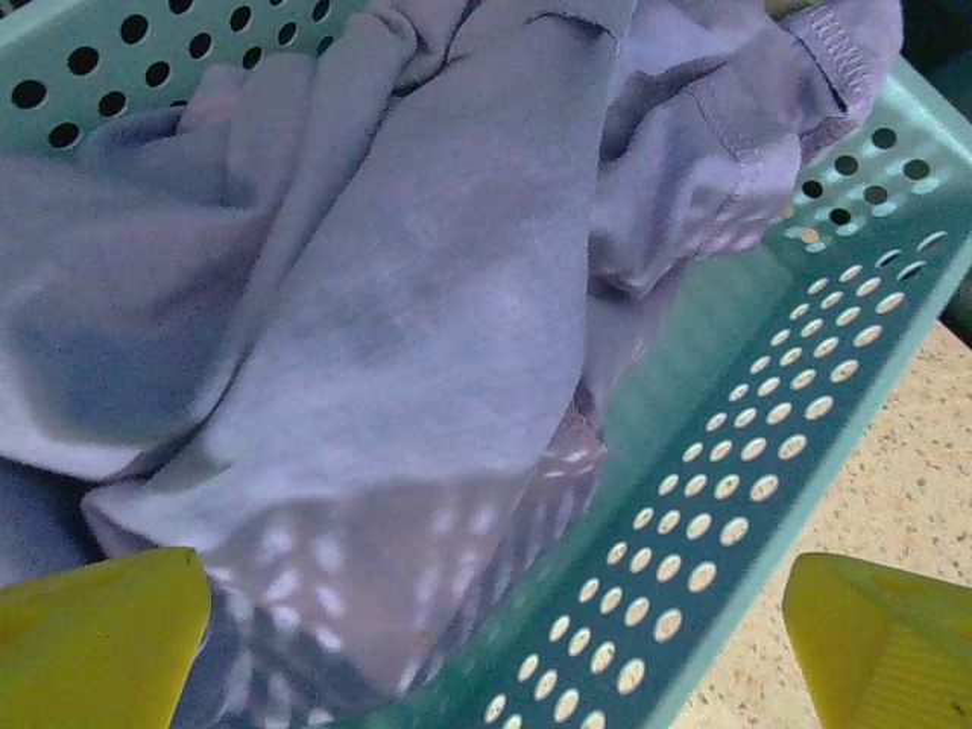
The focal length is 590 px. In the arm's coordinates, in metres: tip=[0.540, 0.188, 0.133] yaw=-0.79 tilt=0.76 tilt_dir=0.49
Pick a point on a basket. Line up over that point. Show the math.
Basket: at (729, 456)
Spot straight below the gripper: (412, 545)
Offset right in the picture ≈ 0.094 m
Offset up in the picture ≈ 0.028 m
Picture right, in the arm's axes = (cos(yaw), sin(yaw)) = (cos(-0.79), sin(-0.79)) = (0.704, -0.710)
Picture up, in the arm's axes = (-sin(yaw), cos(yaw)) = (0.710, 0.704)
Move = offset right × picture right + offset up × picture up = 0.094 × (0.704, -0.710) + 0.028 × (0.710, 0.704) = (0.086, -0.047) m
Target = tip + move = (0.540, 0.188) + (0.086, -0.047) = (0.626, 0.141) m
Distance to move = √(0.086² + (-0.047)²) = 0.098 m
Already lined up (within 0.02 m)? 0.098 ≥ 0.02, so no
